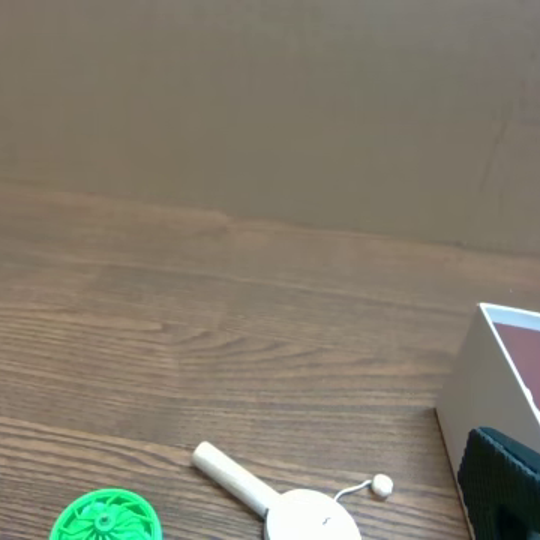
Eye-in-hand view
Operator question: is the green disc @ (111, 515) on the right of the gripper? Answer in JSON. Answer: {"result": false}
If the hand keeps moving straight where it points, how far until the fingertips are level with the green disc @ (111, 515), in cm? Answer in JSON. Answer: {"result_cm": 8.7}
